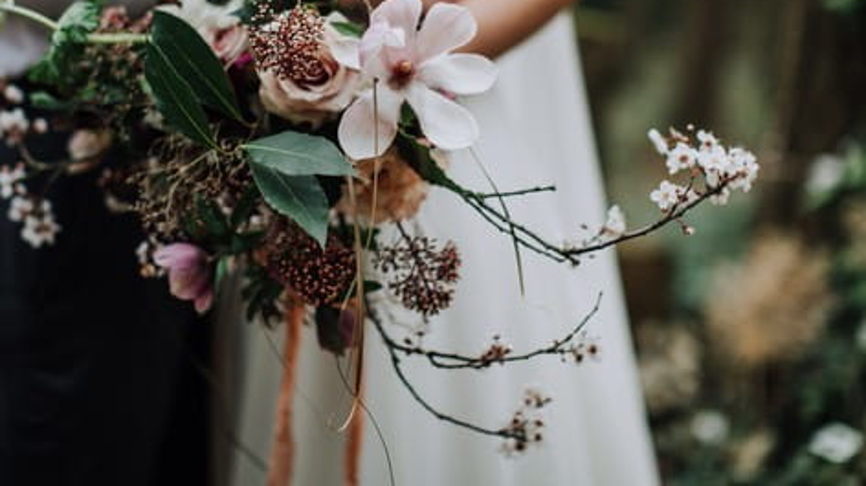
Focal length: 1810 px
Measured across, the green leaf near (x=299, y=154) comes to 0.1 feet.
